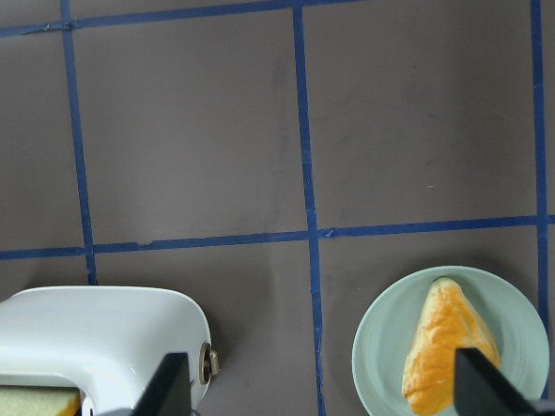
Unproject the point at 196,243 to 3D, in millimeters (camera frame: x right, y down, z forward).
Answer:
(-87, 39, 473)

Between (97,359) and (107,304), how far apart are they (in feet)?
0.348

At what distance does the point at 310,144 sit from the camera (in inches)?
17.72

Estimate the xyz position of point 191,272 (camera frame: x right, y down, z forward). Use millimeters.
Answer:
(-94, 71, 477)

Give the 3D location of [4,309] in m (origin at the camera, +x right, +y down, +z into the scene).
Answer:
(-0.261, 0.097, 0.422)

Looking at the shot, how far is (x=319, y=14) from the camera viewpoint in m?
0.434

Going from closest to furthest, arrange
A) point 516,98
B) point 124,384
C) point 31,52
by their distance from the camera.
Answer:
1. point 124,384
2. point 516,98
3. point 31,52

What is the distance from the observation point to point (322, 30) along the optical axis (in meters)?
0.435

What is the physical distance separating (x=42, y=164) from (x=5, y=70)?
0.106 m

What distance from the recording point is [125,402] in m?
0.320

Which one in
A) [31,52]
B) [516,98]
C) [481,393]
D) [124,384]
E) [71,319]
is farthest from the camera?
[31,52]

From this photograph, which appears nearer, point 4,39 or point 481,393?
point 481,393

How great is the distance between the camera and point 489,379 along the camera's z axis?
12.2 centimetres

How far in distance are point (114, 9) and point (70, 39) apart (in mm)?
56

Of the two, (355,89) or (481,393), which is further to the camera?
(355,89)

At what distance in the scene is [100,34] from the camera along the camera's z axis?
0.454m

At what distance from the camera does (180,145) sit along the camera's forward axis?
1.513 feet

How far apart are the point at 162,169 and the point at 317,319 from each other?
0.762ft

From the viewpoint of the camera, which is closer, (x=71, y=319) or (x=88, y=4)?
(x=71, y=319)

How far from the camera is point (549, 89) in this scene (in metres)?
0.424

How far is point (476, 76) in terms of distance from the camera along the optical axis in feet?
1.406

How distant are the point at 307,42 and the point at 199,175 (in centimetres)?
17.7

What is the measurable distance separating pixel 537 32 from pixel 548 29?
0.037 ft
